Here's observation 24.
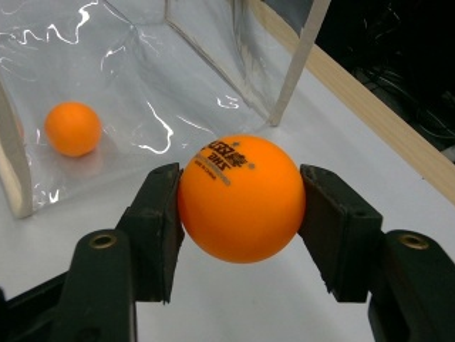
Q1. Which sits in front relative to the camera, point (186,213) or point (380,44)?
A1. point (186,213)

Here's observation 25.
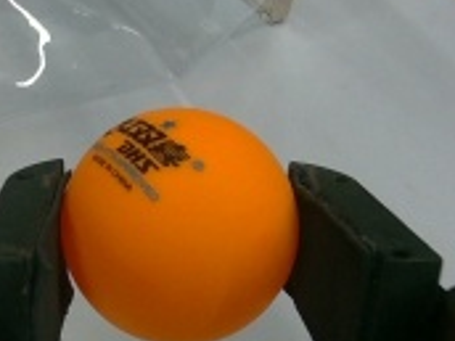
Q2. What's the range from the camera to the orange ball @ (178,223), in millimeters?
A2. approx. 70 millimetres

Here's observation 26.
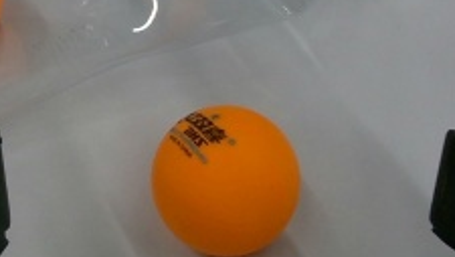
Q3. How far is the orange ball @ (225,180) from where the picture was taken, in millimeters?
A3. approx. 103 millimetres

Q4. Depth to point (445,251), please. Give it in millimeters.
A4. approx. 141 millimetres

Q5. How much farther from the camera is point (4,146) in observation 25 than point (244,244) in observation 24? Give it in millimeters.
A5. 120 millimetres

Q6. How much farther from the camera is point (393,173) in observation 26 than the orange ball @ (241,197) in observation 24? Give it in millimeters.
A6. 82 millimetres

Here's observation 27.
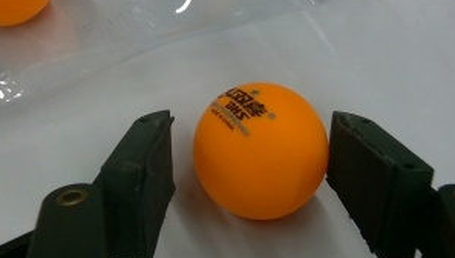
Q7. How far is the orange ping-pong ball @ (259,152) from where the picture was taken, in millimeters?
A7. approx. 71 millimetres

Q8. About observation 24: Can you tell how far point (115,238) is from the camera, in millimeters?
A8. approx. 64 millimetres

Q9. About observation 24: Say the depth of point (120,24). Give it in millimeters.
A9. approx. 345 millimetres

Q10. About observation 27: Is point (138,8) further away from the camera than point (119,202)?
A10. yep

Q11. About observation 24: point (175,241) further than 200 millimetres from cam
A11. nope

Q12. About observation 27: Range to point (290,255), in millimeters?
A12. approx. 107 millimetres

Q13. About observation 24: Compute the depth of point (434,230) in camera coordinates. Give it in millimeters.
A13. approx. 290 millimetres

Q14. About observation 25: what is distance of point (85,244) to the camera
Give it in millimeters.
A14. approx. 75 millimetres

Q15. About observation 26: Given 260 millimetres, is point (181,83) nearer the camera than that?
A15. yep

